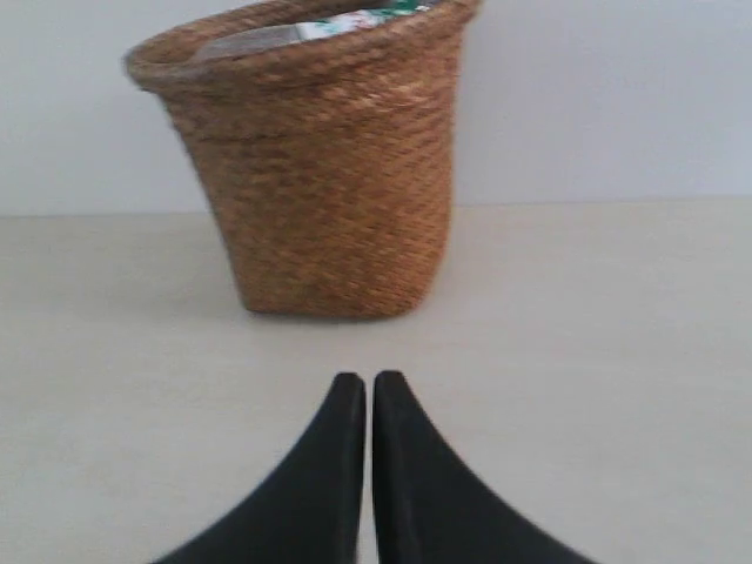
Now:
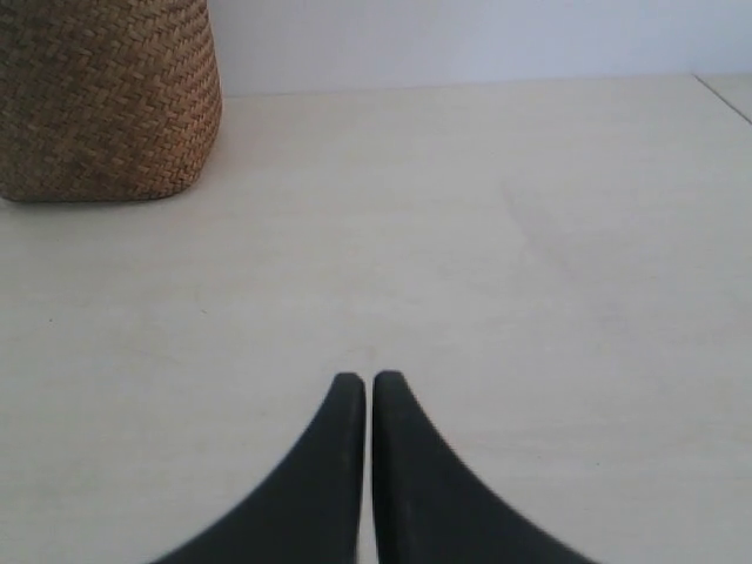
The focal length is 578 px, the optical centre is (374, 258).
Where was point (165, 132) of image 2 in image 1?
[399, 258]
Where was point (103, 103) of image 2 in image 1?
[349, 233]
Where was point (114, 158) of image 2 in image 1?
[349, 281]
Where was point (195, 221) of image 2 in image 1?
[421, 350]
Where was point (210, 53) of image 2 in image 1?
[451, 177]
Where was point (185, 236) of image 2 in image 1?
[411, 368]
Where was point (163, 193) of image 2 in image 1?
[387, 314]
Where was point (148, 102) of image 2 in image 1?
[388, 231]
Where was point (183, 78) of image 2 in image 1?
[424, 205]
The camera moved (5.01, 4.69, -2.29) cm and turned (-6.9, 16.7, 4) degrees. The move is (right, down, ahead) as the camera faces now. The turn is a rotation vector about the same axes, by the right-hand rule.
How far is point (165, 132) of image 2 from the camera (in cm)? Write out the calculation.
Same point in image 1: (399, 258)
Lens distortion: small
Without the rotation = (399, 258) rotated by (6.9, -16.7, -4) degrees = (224, 191)
Shift in x = 224 − 165 = 59 px
Pixels from centre = 224 − 374 = -150 px
Depth = (focal length × move right − pixels from centre × move ahead) ÷ shift = (578 × 5.01 − (-150) × (-2.29)) ÷ 59 = (2895.78 − 343.5) ÷ 59 = 2552.28 ÷ 59 = 43.3 cm
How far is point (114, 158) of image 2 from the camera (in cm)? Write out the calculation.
Same point in image 1: (349, 281)
Lens distortion: small
Without the rotation = (349, 281) rotated by (6.9, -16.7, -4) degrees = (172, 218)
Shift in y = 218 − 158 = 60 px
Pixels from centre = 218 − 258 = -40 px
Depth = (focal length × move down − pixels from centre × move ahead) ÷ shift = (578 × 4.69 − (-40) × (-2.29)) ÷ 60 = (2710.82 − 91.6) ÷ 60 = 2619.22 ÷ 60 = 43.7 cm
